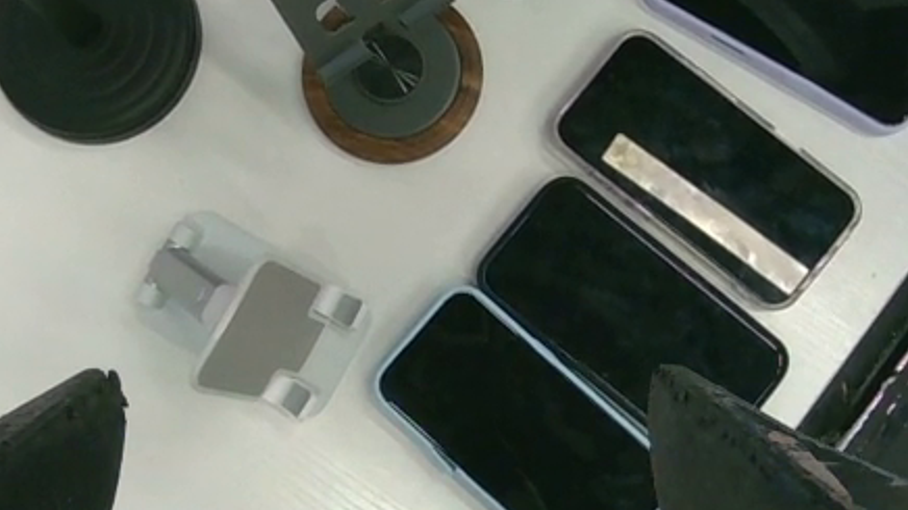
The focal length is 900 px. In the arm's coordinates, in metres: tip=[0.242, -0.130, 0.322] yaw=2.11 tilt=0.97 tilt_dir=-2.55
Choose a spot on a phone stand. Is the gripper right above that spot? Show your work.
Phone stand: pixel (271, 327)
Spot straight below the gripper: (437, 360)
Error right in the picture ≈ -0.071 m
Error up in the picture ≈ 0.016 m
Picture right, in the arm's axes = (cos(yaw), sin(yaw)) = (cos(2.11), sin(2.11)) = (-0.513, 0.858)
Picture up, in the arm's axes = (-sin(yaw), cos(yaw)) = (-0.858, -0.513)
Move = error right × picture right + error up × picture up = -0.071 × (-0.513, 0.858) + 0.016 × (-0.858, -0.513) = (0.023, -0.069) m
Target = tip + move = (0.242, -0.130) + (0.023, -0.069) = (0.265, -0.199) m
Distance to move = √(0.023² + (-0.069)²) = 0.073 m
Lined up (within 0.02 m)? 0.073 ≥ 0.02, so no
